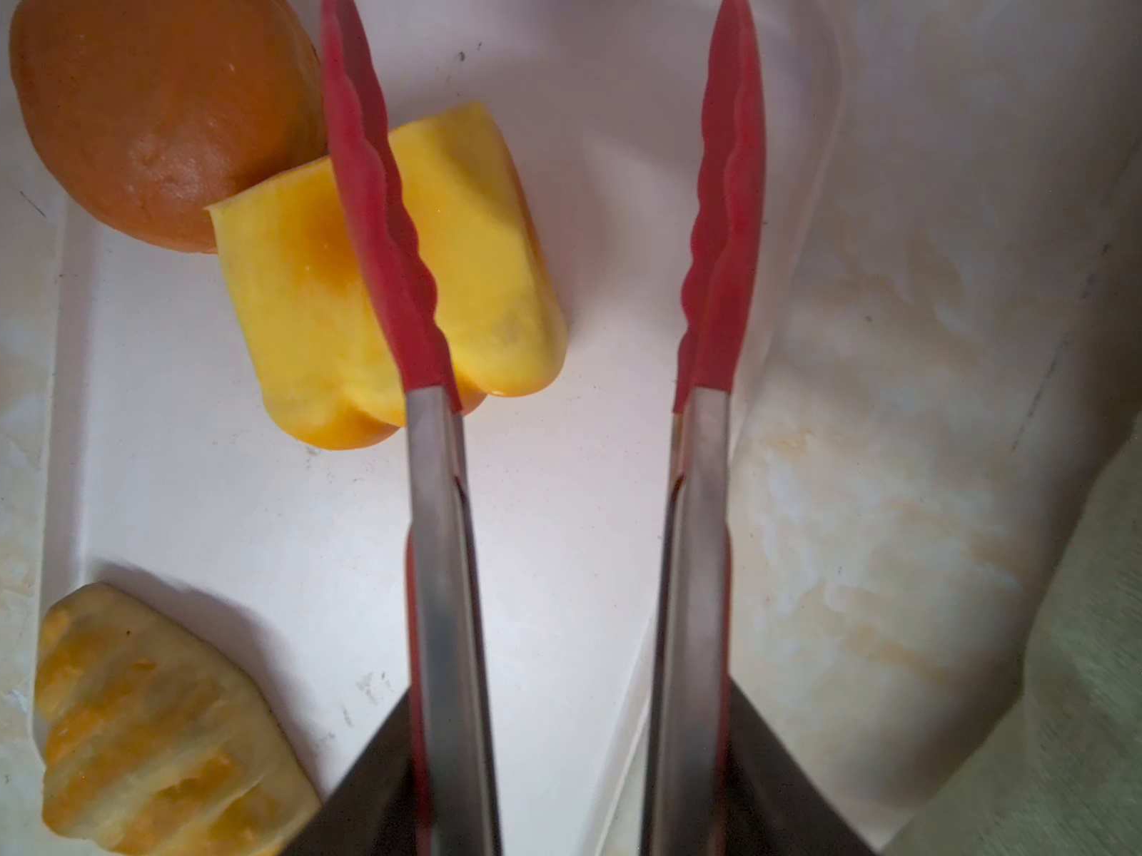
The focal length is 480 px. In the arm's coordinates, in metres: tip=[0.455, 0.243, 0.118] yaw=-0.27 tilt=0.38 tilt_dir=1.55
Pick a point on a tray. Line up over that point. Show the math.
Tray: at (248, 530)
Where the gripper would land: (592, 529)
Offset right in the image ≈ -0.151 m
Offset up in the image ≈ -0.005 m
Image right, in the arm's axes = (cos(yaw), sin(yaw)) = (cos(-0.27), sin(-0.27)) = (0.964, -0.267)
Image up, in the arm's axes = (-sin(yaw), cos(yaw)) = (0.267, 0.964)
Move = offset right × image right + offset up × image up = -0.151 × (0.964, -0.267) + (-0.005) × (0.267, 0.964) = (-0.147, 0.035) m
Target = tip + move = (0.455, 0.243) + (-0.147, 0.035) = (0.308, 0.278) m
Distance to move = √((-0.147)² + 0.035²) = 0.151 m
Already lined up (within 0.02 m)? 0.151 ≥ 0.02, so no
